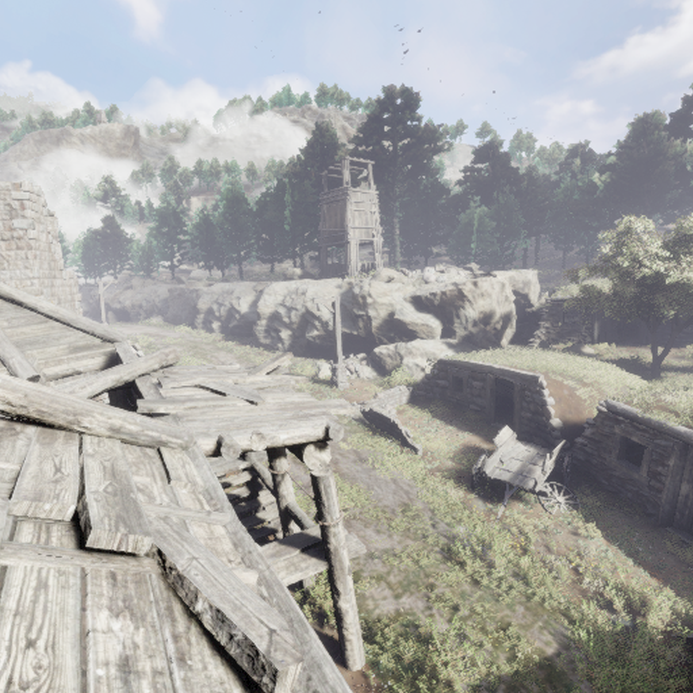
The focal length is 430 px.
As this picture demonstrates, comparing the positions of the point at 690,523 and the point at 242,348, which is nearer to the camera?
the point at 690,523

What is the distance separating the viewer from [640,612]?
10221 mm

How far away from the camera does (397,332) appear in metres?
25.6

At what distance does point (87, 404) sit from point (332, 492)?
4.31 m

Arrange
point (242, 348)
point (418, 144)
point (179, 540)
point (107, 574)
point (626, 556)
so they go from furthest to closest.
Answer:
point (418, 144) > point (242, 348) > point (626, 556) > point (179, 540) > point (107, 574)

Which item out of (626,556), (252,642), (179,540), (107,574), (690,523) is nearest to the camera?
(252,642)

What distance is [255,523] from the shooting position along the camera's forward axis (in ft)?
36.0

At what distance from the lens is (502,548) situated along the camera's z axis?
1110cm

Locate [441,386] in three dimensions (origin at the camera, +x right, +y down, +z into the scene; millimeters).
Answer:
(4375, 1787, 20696)

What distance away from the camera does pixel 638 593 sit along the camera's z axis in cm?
1074

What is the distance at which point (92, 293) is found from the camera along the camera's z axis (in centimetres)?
5627

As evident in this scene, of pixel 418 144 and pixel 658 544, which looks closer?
pixel 658 544

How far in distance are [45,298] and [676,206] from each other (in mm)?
41439

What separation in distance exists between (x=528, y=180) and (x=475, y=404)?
123ft

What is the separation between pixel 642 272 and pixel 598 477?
31.2 feet

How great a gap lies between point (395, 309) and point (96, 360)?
1653cm

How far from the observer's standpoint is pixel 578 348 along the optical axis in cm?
2458

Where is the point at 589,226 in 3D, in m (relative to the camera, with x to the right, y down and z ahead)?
(19.96, -10.03, 36.50)

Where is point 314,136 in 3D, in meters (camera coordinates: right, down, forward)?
(-3.26, -21.07, 41.70)

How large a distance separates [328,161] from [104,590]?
1753 inches

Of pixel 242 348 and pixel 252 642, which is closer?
pixel 252 642

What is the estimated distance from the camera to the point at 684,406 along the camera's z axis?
13.2m

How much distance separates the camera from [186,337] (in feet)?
112
